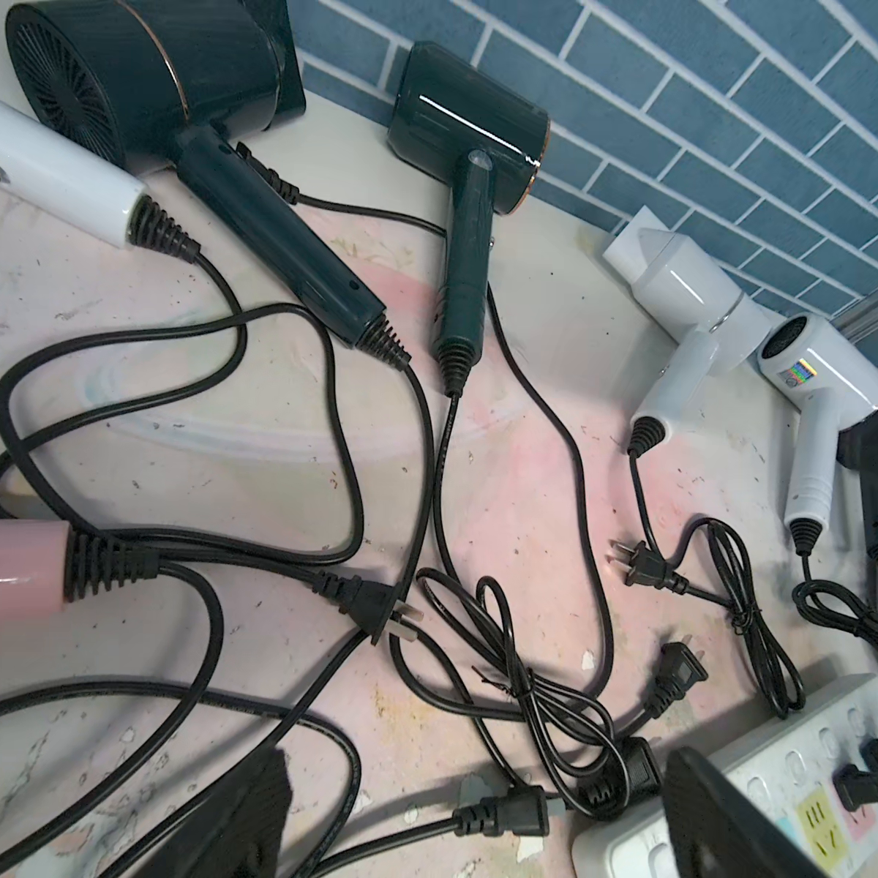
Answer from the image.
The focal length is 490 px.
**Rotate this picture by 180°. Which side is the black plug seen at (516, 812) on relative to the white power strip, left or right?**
right

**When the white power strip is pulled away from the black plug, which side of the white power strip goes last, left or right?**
left

